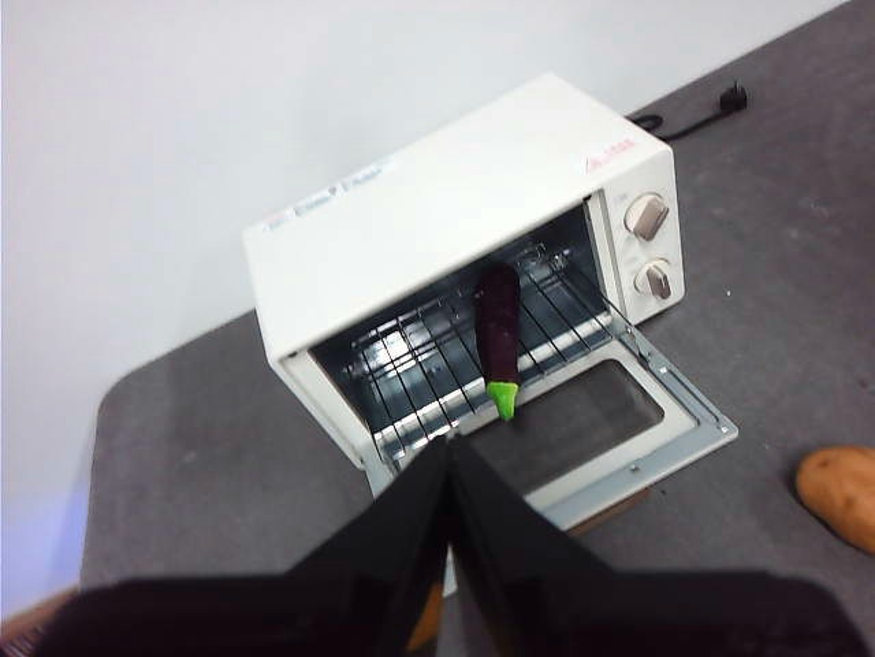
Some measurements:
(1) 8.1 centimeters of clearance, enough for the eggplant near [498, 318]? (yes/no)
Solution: yes
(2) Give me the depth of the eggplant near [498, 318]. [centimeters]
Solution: Somewhere near 55.1 centimeters.
